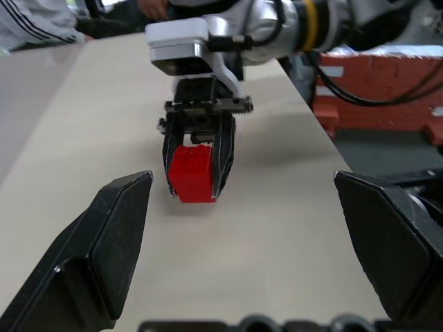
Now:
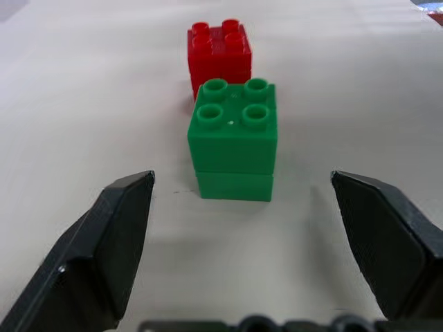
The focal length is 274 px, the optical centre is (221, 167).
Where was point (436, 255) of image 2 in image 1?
on the gripper
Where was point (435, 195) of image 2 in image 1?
[282, 201]
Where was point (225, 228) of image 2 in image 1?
[193, 226]
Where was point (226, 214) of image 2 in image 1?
[193, 220]
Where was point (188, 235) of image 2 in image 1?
[177, 230]
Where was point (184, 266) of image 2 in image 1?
[176, 243]
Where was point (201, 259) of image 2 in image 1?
[183, 239]
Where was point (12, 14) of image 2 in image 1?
[37, 103]
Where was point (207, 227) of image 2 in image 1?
[185, 226]
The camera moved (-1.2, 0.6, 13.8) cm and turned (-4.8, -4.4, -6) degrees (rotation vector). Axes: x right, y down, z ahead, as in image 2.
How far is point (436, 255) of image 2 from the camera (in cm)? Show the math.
In image 1: it moves with the camera, so can't triangulate
Depth ≈ 5.6 cm
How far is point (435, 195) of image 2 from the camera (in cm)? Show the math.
In image 1: (282, 201)
Lens distortion: small
With the camera's turn undone = (282, 201) rotated by (4.8, 4.4, 6) degrees = (301, 186)
Parallax in x = 301 - 435 = -134 px
Pixels from centre = 301 - 221 = 80 px
Depth = (focal length * move right - pixels from centre * move ahead) / parallax = (274 * (-1.2) - 80 * 13.8) / (-134) = (-328.8 - 1104) / (-134) = -1432.8 / (-134) = 10.7 cm
